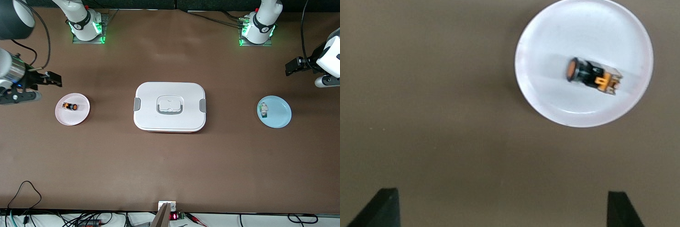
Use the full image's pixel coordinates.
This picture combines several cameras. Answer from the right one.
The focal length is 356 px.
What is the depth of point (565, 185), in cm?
56.1
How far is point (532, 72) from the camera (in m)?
0.502
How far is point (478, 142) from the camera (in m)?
0.547
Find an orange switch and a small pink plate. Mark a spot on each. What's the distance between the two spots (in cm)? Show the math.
Orange switch: pixel (593, 75), depth ≈ 46.4 cm
Small pink plate: pixel (601, 24), depth ≈ 47.8 cm
Gap in the image plane ≈ 6.9 cm
Depth gap = 47.8 − 46.4 = 1.4 cm
Straight-line distance = √(gap in the image plane² + depth gap²) = √(6.9² + 1.4²) = 7.0 cm
